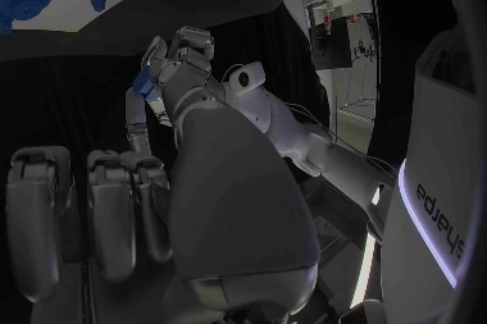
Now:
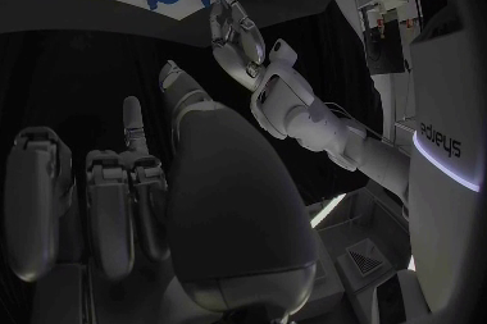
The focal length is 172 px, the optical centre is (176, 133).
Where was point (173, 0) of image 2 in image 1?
[33, 11]
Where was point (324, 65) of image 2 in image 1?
[269, 68]
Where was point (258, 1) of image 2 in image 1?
out of view
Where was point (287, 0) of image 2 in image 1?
out of view
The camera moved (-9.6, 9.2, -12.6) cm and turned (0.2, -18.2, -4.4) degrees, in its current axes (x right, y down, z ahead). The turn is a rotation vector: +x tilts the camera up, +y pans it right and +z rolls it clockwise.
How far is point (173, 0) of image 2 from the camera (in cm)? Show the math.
Same point in image 1: (33, 11)
Lens distortion: too large to triangulate
Estimated depth ≈ 30.3 cm
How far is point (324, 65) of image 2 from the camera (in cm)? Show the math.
Same point in image 1: (269, 68)
Lens distortion: too large to triangulate
Estimated depth ≈ 92.3 cm
